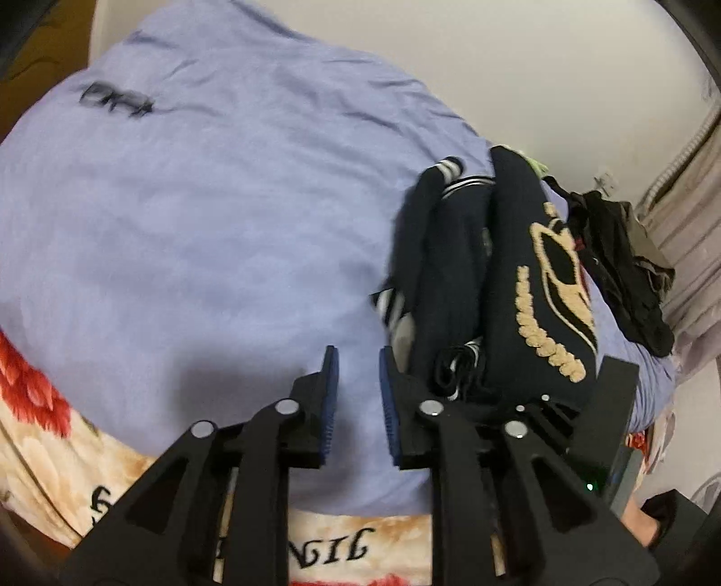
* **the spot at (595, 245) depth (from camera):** 692 mm
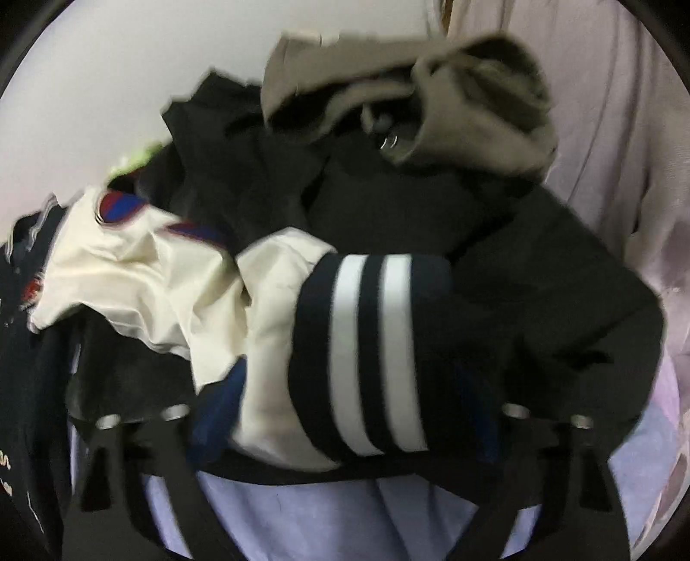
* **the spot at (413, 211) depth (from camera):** 158 mm
